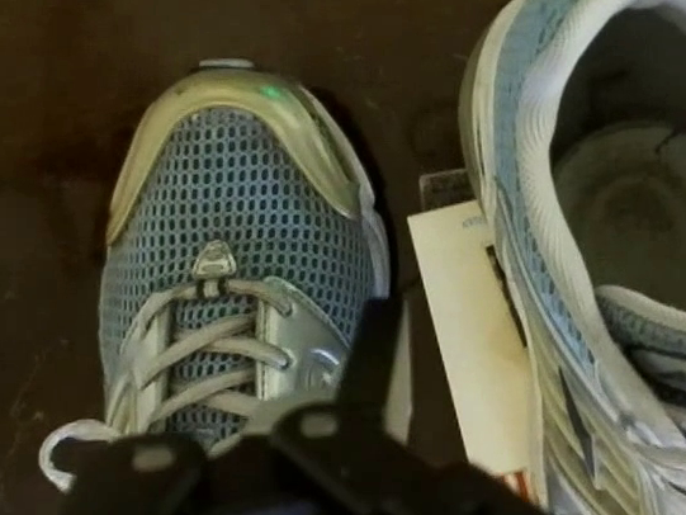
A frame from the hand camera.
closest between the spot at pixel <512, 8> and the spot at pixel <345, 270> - the spot at pixel <512, 8>
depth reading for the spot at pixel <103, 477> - 11.0 cm
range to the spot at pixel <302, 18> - 35.8 cm
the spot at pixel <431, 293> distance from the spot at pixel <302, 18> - 12.2 cm
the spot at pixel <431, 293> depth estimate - 31.1 cm
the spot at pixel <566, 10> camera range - 19.9 cm
